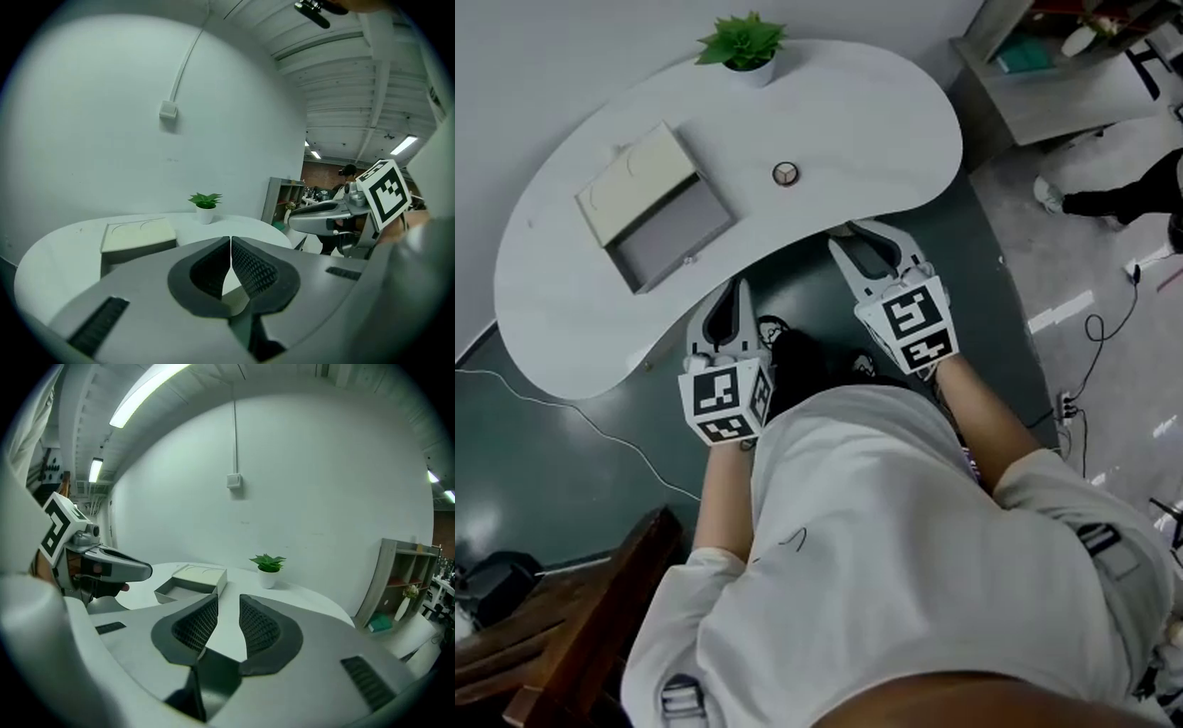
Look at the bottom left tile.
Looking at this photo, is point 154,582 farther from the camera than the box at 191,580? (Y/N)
Y
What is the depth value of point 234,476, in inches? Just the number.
23.8
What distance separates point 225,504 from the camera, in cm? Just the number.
70.6
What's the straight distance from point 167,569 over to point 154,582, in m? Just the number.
0.182
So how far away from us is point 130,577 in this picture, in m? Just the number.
0.128
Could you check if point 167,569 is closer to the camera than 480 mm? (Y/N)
N
